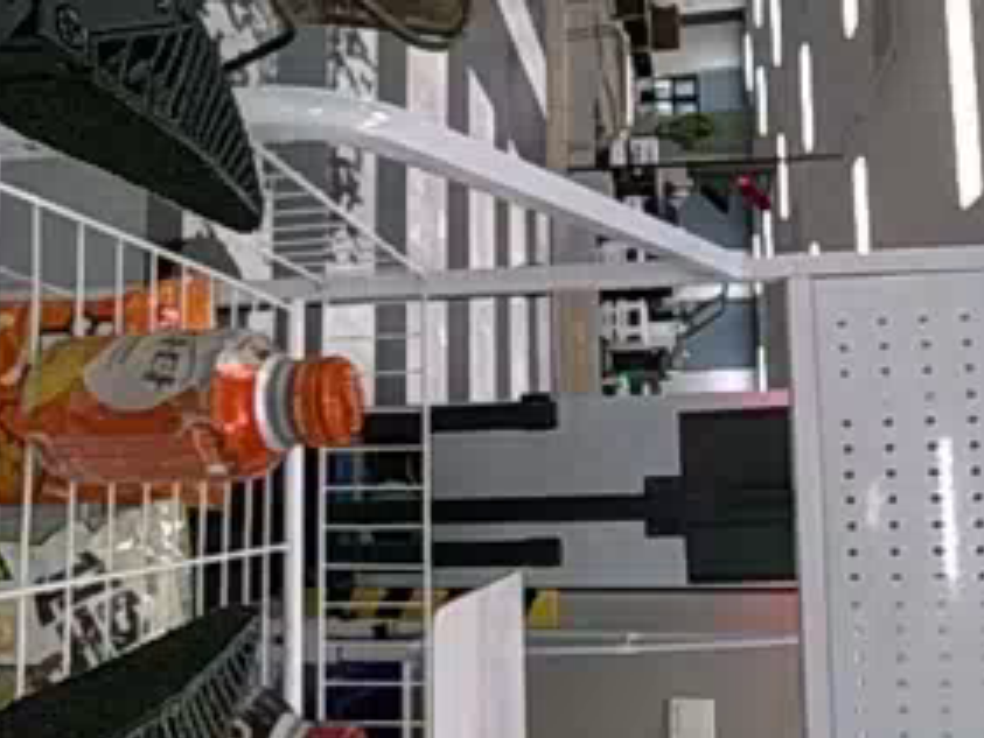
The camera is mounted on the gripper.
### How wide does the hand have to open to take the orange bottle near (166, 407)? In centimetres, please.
6.0 centimetres

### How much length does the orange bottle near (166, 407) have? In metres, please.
Roughly 0.136 metres at its longest.

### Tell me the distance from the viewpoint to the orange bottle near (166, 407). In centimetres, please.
About 29.5 centimetres from the camera.

